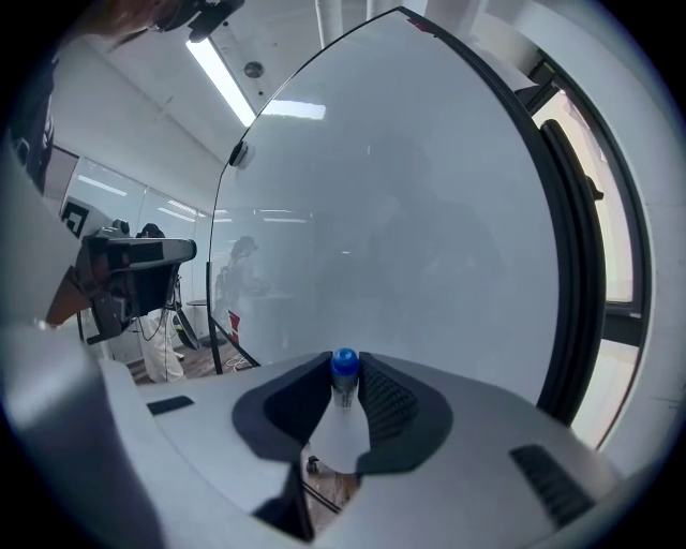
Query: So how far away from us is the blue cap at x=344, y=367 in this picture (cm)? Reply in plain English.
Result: It's about 10 centimeters away.
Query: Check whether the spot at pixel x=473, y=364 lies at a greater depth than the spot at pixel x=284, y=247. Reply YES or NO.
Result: NO
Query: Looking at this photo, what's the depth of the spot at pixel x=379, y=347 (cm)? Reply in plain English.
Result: Approximately 15 centimeters.
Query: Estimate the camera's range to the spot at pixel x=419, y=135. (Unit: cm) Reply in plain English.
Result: Around 12 centimeters.
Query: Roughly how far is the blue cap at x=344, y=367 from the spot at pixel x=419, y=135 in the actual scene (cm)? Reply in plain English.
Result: I get 22 centimeters.
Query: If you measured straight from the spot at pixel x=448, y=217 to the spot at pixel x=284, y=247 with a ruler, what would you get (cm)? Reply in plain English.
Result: About 24 centimeters, straight-line.
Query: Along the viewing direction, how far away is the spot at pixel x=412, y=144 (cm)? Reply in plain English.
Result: It's roughly 13 centimeters from the lens.
